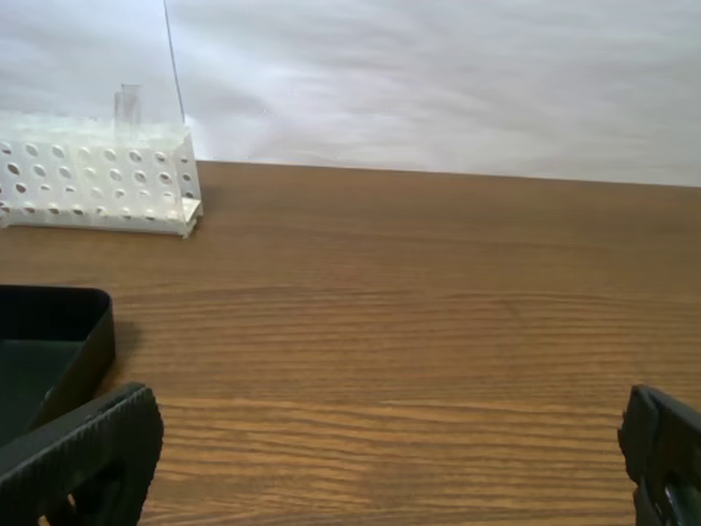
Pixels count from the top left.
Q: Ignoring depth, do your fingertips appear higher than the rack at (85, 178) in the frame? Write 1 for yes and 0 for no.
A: 0.
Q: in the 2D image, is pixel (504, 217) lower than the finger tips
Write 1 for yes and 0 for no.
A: 0.
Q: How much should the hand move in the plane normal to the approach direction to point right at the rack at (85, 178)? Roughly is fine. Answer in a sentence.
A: The sideways and vertical offset from the gripper's axis to the rack at (85, 178) is 278 mm to the left and 58 mm down.
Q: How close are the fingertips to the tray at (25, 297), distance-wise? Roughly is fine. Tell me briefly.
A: 328 mm away.
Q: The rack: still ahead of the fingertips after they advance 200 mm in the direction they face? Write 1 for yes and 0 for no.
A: 1
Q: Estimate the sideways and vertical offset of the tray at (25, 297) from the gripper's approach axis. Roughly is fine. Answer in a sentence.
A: It's 248 mm to the left and 95 mm down in the gripper's frame.
